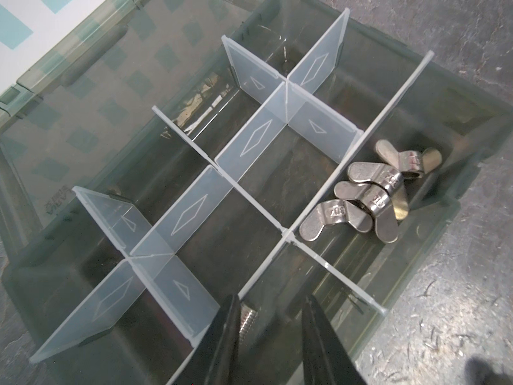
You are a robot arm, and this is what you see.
Aligning the TCP with the silver screw located at (248, 316) requires a shift to the left.
The remaining forward travel before the fingers are even with the silver screw located at (248, 316) is 4 centimeters.
To line the gripper up with the silver screw located at (248, 316) in its own frame, it must move 7 centimeters down.
